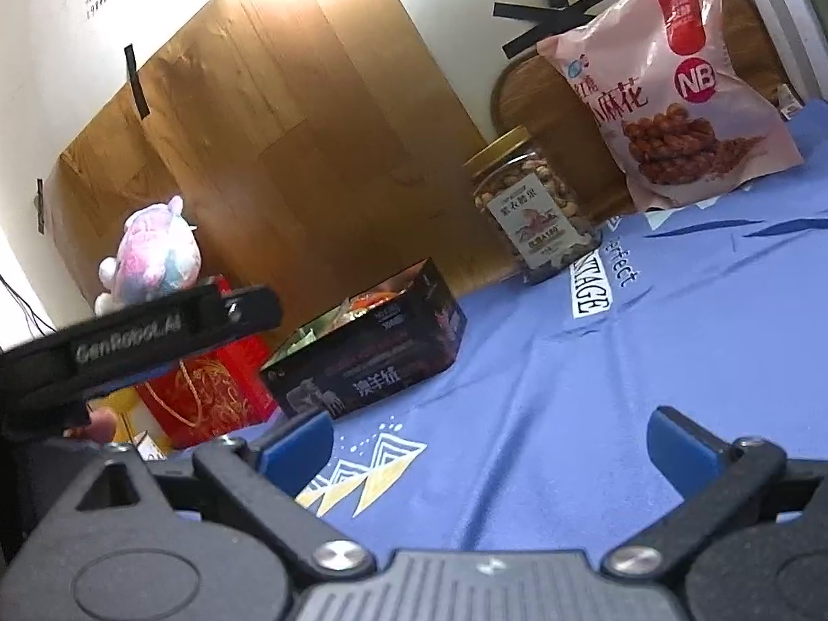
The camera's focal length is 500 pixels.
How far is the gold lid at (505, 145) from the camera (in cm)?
54.8
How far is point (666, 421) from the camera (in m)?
0.117
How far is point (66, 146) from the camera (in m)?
0.614
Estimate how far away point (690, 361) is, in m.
0.291
